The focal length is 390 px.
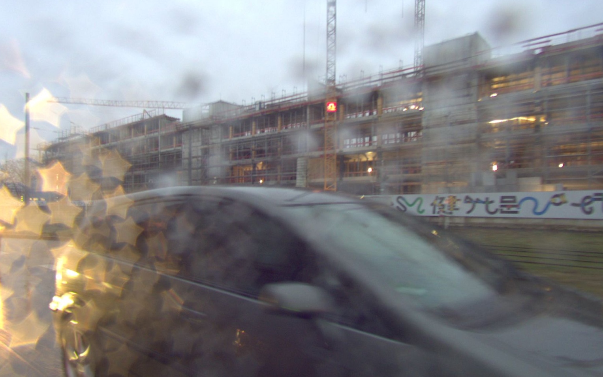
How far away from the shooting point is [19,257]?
9.87 metres

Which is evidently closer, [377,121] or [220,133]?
[377,121]

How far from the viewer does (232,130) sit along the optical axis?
66304 millimetres

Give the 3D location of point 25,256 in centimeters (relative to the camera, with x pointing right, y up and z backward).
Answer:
(-745, -179, -998)

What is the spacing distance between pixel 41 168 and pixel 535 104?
42583mm

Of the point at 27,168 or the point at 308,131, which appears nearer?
the point at 27,168

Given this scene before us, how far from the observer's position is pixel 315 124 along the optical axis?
182ft

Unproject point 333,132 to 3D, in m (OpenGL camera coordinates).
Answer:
(4.26, 7.60, -55.71)

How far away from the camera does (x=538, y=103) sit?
39982mm

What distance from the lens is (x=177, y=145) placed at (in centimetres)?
7580

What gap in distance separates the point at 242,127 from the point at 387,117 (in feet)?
102

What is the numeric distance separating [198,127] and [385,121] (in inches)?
1388

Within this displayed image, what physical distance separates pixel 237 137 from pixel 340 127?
19689 mm

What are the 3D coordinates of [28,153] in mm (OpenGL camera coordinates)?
(-20681, 2595, -28165)

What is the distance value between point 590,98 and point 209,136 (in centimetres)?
5240

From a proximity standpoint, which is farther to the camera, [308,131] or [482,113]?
[308,131]

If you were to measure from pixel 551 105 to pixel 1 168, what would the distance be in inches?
2103

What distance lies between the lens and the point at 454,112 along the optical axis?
44629 mm

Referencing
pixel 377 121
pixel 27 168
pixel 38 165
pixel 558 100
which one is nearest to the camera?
pixel 38 165

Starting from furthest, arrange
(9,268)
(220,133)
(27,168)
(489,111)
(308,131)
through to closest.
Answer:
1. (220,133)
2. (308,131)
3. (489,111)
4. (27,168)
5. (9,268)

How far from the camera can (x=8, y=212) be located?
101ft

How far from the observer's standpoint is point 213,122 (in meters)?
66.7

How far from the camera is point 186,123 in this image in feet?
232
